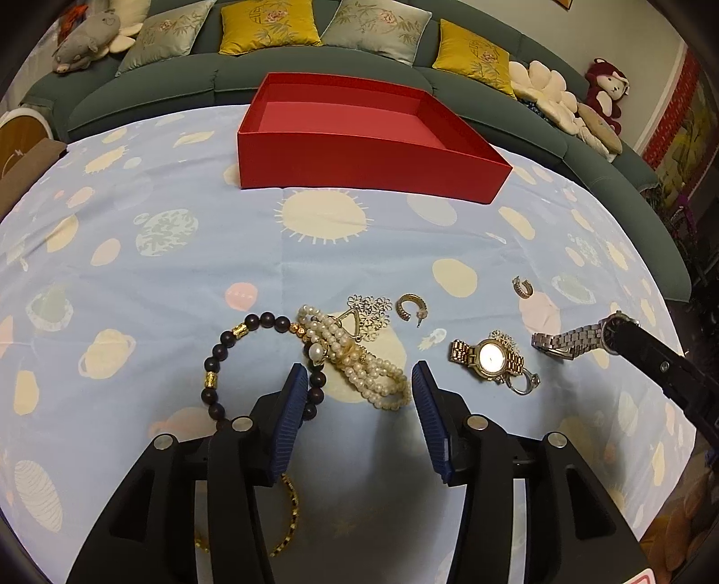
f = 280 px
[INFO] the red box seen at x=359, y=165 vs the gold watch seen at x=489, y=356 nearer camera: gold watch
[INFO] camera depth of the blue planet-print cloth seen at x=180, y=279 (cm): 14
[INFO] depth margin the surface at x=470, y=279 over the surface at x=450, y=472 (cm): 12
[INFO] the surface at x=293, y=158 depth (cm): 18
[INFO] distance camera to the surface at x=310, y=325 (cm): 14
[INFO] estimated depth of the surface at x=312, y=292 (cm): 15
